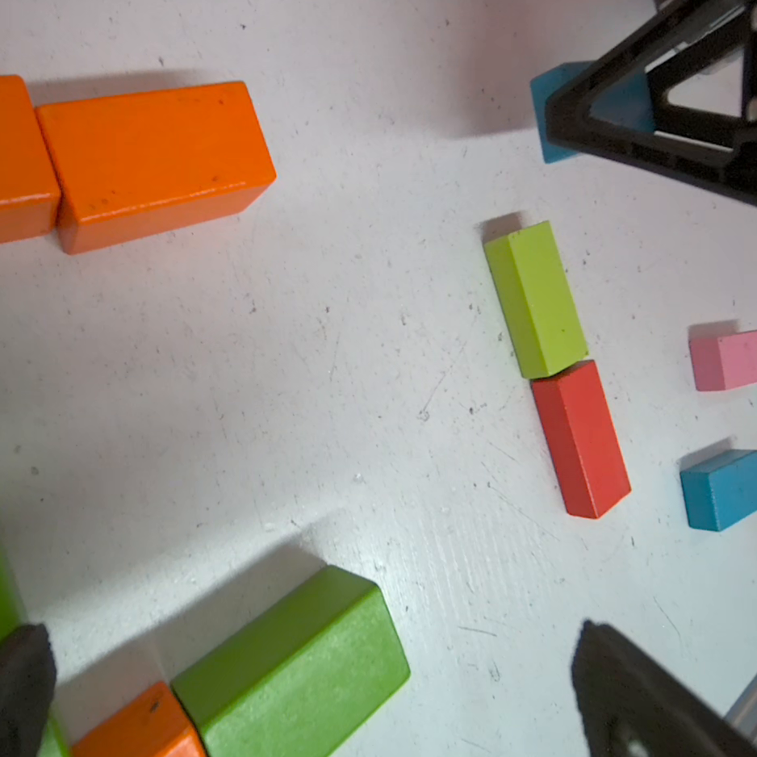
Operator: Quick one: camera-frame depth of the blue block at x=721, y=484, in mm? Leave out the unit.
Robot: 282
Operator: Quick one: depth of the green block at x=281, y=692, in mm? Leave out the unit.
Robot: 140
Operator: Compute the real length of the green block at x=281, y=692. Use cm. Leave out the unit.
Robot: 5.8
